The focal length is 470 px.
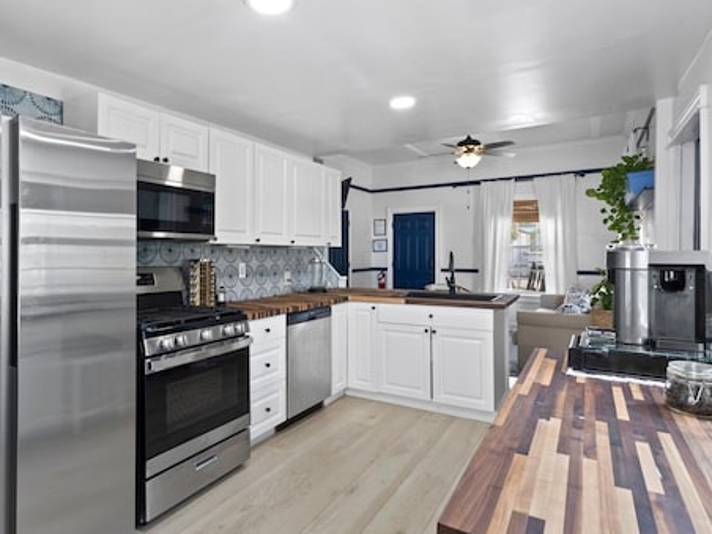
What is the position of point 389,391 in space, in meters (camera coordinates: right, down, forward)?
(0.26, 1.04, 4.05)

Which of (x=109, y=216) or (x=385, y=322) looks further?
(x=385, y=322)

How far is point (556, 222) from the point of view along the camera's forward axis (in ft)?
20.5

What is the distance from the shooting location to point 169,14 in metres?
1.89

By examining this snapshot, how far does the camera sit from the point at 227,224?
125 inches

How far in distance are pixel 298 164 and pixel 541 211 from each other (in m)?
3.73

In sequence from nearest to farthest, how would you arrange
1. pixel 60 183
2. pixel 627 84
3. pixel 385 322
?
pixel 60 183 < pixel 627 84 < pixel 385 322

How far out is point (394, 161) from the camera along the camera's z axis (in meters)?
7.00

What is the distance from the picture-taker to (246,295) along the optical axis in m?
3.81

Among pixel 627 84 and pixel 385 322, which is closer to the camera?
pixel 627 84

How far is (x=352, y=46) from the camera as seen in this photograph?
2.29 meters

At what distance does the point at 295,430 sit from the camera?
3435 mm

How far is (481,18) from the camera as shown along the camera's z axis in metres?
2.07

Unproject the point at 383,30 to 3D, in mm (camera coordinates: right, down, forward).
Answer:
(117, -1088, 2141)

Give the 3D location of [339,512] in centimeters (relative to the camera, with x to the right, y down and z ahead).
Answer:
(-10, 124, 240)

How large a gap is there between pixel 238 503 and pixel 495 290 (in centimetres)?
481

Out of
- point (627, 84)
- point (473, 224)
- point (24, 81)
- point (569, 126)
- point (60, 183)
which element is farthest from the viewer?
point (473, 224)

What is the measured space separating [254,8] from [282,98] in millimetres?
1169

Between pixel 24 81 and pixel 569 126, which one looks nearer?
pixel 24 81

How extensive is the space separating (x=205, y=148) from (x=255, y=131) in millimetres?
983

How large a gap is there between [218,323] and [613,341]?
186 cm

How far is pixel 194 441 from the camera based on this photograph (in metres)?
2.39

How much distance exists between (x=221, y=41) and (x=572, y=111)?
2.62 m
